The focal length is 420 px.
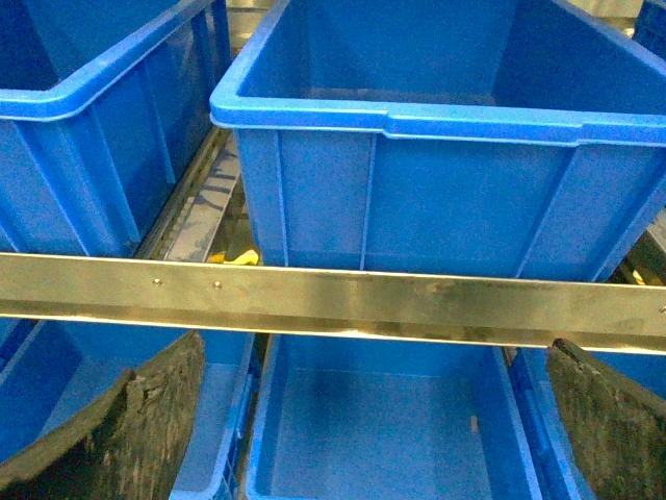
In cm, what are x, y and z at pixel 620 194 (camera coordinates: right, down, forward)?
(21.6, -4.6, 30.8)

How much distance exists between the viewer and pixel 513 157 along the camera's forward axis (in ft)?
0.94

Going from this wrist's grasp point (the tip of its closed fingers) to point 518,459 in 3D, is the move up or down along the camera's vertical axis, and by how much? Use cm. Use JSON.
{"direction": "down", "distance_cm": 29.4}

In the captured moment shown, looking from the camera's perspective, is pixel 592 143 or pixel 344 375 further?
pixel 344 375

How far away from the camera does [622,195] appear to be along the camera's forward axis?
0.31 metres

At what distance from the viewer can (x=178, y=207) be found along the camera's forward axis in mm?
447

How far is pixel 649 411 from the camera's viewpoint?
2.89 inches

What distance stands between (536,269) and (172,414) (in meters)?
0.36

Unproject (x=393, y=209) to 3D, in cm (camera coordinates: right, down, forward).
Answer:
(4.9, -3.7, 33.1)

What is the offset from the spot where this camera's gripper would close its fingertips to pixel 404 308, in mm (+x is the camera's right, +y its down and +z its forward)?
(53, 24, 256)

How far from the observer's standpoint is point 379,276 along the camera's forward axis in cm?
33.4

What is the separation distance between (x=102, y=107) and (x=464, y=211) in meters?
0.30

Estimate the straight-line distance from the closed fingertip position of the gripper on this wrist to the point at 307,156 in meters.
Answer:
0.22

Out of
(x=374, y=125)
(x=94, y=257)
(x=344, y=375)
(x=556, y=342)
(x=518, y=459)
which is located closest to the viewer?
(x=556, y=342)

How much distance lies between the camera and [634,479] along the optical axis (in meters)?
0.07

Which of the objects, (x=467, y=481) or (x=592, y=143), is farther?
(x=467, y=481)

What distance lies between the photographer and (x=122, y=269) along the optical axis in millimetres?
355

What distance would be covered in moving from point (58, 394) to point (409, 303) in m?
0.80

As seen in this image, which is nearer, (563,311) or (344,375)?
(563,311)

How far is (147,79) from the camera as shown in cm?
39.5

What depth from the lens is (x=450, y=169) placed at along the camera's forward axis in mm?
300

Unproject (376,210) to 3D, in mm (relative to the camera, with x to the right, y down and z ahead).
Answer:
(35, -36, 333)

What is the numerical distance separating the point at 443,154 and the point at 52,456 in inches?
10.96

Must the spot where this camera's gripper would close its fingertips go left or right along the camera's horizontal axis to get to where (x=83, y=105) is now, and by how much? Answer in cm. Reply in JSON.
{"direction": "left", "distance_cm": 18.7}

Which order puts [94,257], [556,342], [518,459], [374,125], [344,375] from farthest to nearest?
[344,375]
[518,459]
[94,257]
[374,125]
[556,342]

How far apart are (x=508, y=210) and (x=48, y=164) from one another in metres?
0.36

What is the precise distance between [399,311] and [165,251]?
228 millimetres
